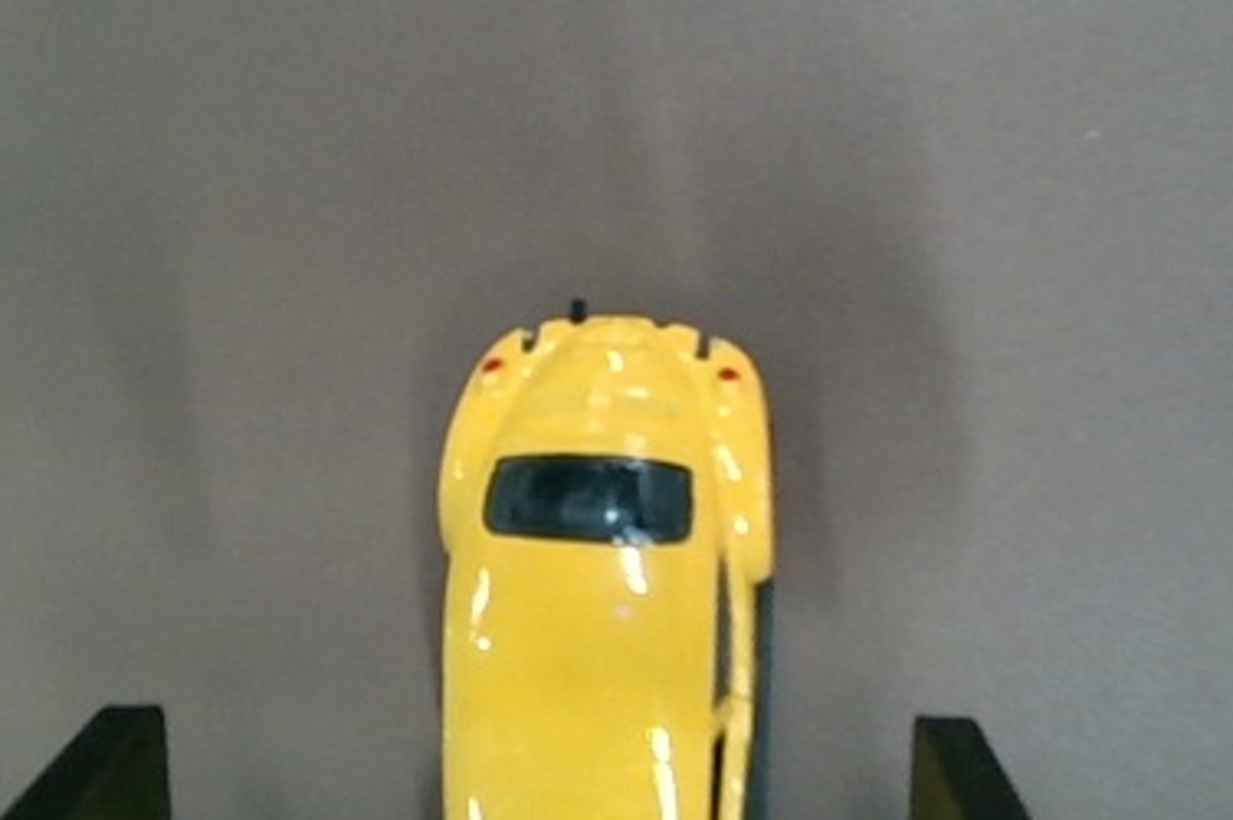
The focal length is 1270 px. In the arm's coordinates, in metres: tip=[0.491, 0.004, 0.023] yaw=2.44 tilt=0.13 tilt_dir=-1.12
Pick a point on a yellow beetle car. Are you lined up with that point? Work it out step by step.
Yellow beetle car: at (608, 447)
Spot straight below the gripper: (550, 742)
Gap right in the picture ≈ 0.008 m
Gap up in the picture ≈ 0.040 m
Picture right, in the arm's axes = (cos(yaw), sin(yaw)) = (cos(2.44), sin(2.44)) = (-0.764, 0.645)
Picture up, in the arm's axes = (-sin(yaw), cos(yaw)) = (-0.645, -0.764)
Move = gap right × picture right + gap up × picture up = 0.008 × (-0.764, 0.645) + 0.040 × (-0.645, -0.764) = (-0.032, -0.025) m
New position = tip + move = (0.491, 0.004) + (-0.032, -0.025) = (0.459, -0.021) m
Length of the move = √((-0.032)² + (-0.025)²) = 0.041 m
Lined up (within 0.02 m)? 0.041 ≥ 0.02, so no
